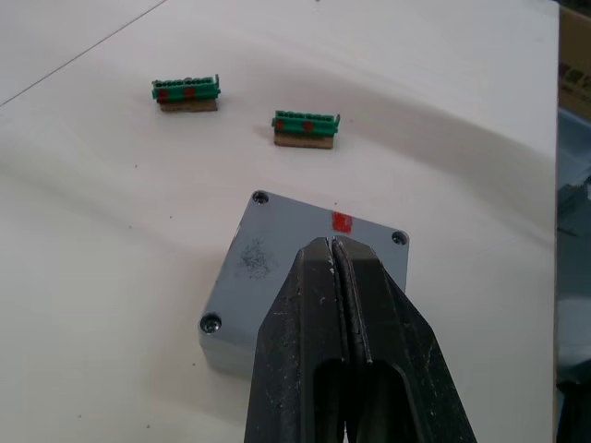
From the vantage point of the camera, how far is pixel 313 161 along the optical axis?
266mm

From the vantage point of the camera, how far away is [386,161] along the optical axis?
0.913ft

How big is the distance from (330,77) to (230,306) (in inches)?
10.00

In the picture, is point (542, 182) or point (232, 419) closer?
point (232, 419)

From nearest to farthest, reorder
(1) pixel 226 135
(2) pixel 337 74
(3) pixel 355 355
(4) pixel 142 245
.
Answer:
(3) pixel 355 355, (4) pixel 142 245, (1) pixel 226 135, (2) pixel 337 74

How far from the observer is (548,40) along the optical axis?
0.445 metres

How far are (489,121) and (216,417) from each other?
32.5 centimetres

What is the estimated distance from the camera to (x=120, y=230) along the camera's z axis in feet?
0.697

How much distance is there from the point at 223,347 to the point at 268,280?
0.031 m

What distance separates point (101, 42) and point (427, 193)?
0.303 meters

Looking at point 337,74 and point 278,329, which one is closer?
point 278,329

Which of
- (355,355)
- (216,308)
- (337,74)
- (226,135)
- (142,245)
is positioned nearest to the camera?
(355,355)

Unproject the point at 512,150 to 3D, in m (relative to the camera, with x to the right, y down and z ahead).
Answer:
(0.187, -0.060, 0.312)

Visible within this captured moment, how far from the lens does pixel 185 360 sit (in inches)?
6.90

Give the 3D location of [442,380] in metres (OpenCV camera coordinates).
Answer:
(0.024, 0.026, 0.058)

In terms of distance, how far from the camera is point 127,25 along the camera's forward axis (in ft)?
1.101

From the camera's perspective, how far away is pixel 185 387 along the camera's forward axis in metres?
0.169

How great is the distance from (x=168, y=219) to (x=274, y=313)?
168 mm

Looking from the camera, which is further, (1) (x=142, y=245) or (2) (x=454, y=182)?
(2) (x=454, y=182)

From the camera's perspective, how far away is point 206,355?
15.4 centimetres

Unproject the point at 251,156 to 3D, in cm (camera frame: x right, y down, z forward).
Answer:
(-3.1, -4.6, 25.9)

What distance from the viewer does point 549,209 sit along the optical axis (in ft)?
0.918

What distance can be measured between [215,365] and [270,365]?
0.121m
